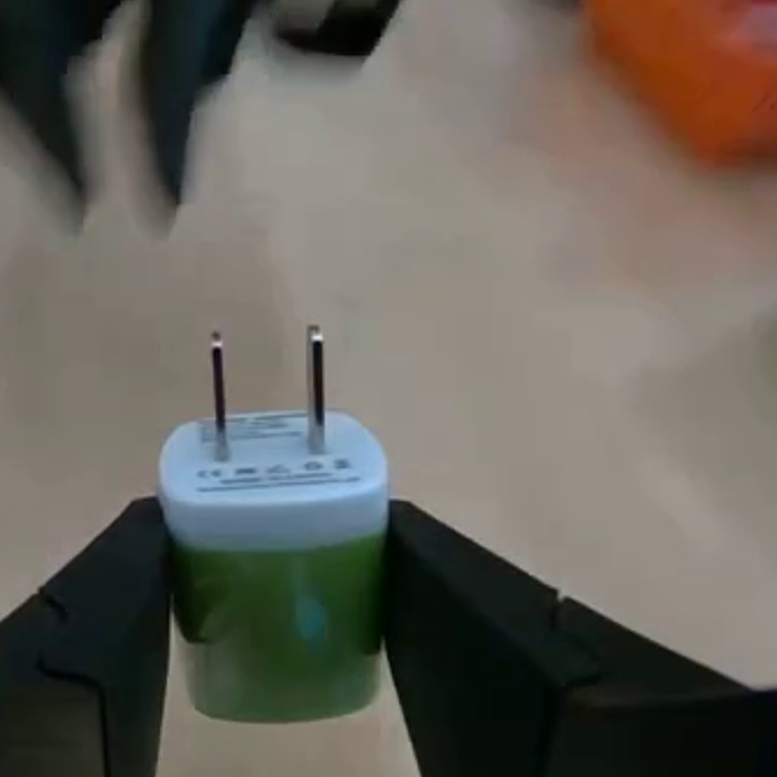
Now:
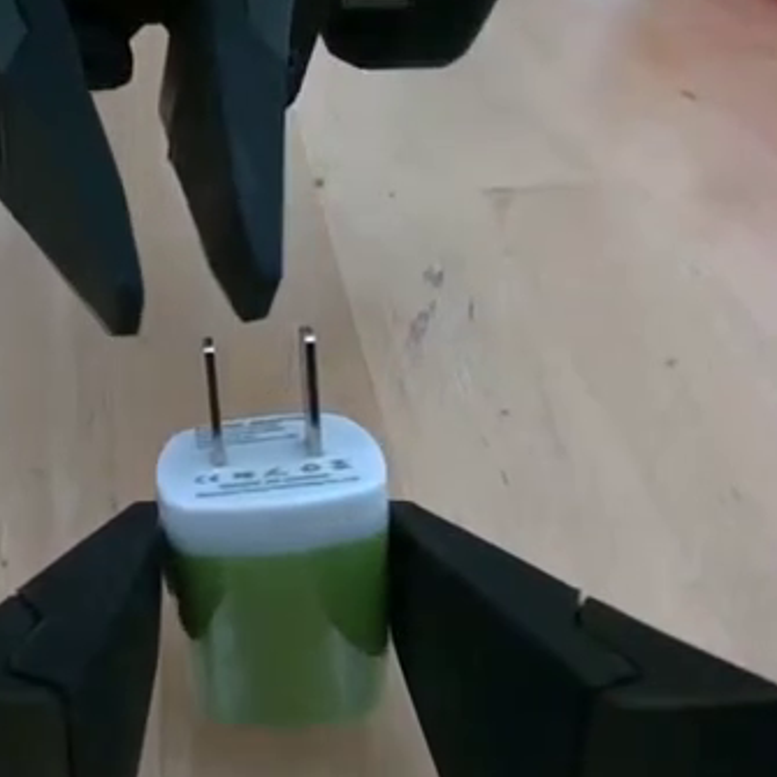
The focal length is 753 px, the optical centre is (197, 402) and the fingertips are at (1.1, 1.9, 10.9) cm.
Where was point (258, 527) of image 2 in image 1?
[263, 524]
